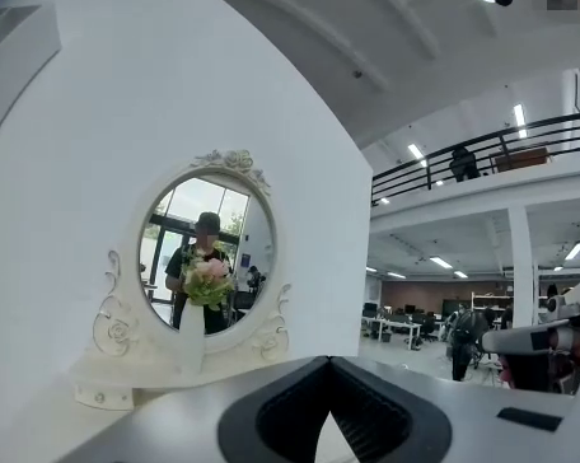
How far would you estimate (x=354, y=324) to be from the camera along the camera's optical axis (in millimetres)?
923

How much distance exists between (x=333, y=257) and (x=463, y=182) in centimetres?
269.4

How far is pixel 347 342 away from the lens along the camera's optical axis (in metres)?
0.874

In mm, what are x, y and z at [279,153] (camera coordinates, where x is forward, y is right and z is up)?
(859, -55, 349)

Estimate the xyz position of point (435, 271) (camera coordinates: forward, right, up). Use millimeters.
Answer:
(4268, 4012, -1025)

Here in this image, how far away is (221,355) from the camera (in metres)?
0.573

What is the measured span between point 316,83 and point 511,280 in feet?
25.342

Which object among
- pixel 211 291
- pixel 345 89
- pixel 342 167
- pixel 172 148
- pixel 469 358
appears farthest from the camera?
pixel 345 89

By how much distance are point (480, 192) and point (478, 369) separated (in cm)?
372.5

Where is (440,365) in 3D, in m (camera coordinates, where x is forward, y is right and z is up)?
(2.610, 3.080, -2.796)

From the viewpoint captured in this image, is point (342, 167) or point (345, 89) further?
point (345, 89)

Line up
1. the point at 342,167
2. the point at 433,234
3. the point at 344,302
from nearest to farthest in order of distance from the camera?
the point at 344,302
the point at 342,167
the point at 433,234

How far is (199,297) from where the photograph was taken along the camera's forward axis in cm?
51.4

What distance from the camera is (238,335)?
0.605 meters

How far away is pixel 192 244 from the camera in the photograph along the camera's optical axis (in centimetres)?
64.0

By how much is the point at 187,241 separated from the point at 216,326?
0.993ft

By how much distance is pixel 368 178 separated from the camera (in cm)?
123.6

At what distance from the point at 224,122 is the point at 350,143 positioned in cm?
80.3

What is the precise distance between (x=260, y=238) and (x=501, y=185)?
2963 millimetres

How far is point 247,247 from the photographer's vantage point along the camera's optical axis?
73.6 cm

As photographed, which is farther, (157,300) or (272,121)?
(272,121)

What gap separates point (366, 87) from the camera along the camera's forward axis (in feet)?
12.018

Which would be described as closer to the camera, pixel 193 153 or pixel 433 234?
pixel 193 153
